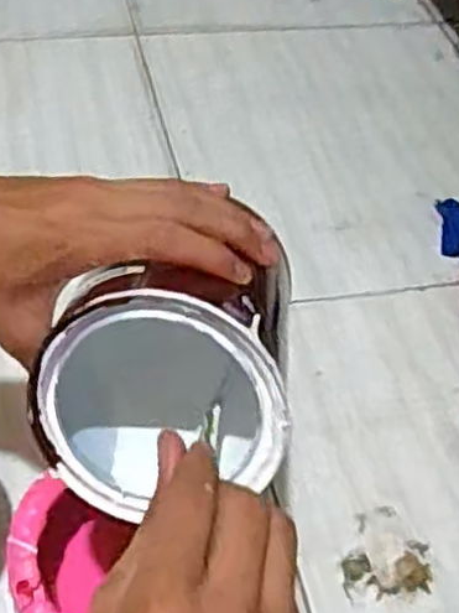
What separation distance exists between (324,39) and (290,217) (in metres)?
0.312

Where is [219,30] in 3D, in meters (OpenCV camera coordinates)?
(-0.010, -0.343, 0.966)

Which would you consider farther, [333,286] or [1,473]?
[333,286]

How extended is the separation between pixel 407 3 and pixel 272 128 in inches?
14.76

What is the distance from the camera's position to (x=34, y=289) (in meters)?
0.375

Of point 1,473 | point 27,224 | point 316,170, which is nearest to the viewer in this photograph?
point 27,224

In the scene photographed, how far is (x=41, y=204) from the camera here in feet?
1.186

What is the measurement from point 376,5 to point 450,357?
1.881ft

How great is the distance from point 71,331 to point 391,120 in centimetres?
65.3

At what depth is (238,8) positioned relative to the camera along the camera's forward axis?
3.257 ft

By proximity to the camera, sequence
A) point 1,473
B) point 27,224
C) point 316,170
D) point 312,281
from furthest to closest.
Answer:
point 316,170
point 312,281
point 1,473
point 27,224

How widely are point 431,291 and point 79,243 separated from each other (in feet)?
1.589

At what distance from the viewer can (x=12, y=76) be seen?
2.786 feet

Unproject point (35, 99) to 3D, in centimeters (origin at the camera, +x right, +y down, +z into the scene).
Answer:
(-21.1, -22.4, 84.4)

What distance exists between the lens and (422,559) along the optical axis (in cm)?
62.2

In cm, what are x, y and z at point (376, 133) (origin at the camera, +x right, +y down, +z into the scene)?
(16.2, -19.2, 88.7)

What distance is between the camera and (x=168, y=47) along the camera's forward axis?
36.29 inches

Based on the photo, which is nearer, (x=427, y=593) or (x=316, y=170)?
(x=427, y=593)

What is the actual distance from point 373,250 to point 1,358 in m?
0.360

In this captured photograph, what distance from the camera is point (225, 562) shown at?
0.930ft

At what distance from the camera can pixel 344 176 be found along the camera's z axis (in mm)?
841

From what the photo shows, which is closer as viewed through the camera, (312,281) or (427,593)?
(427,593)

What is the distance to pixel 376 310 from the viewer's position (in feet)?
2.453
